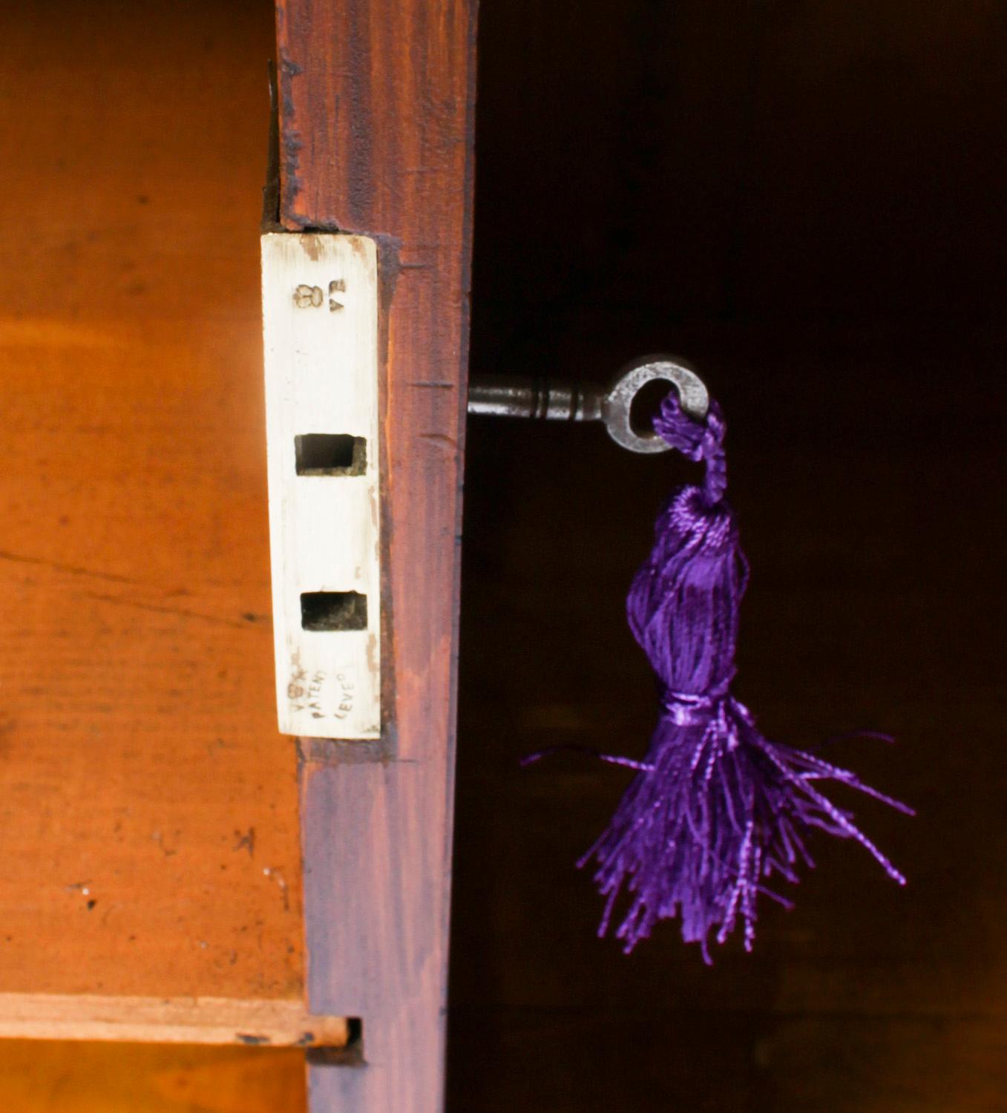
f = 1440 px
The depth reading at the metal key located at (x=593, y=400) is 22.4 cm.
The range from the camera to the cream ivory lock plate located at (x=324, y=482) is 19.9 cm.
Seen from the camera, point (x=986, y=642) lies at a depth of 31.1 cm.
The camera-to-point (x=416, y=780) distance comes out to 21.5 cm.
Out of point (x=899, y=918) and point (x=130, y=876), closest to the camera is point (x=130, y=876).
